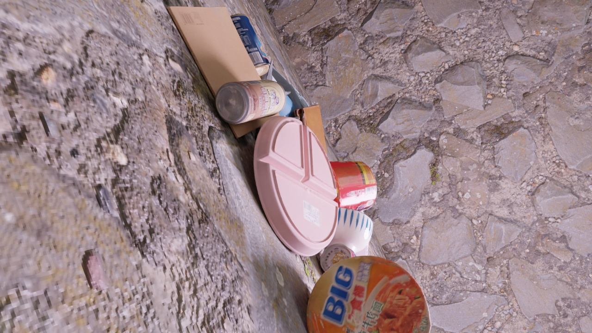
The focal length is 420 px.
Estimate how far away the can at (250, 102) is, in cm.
63.3
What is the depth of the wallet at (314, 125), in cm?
103.0
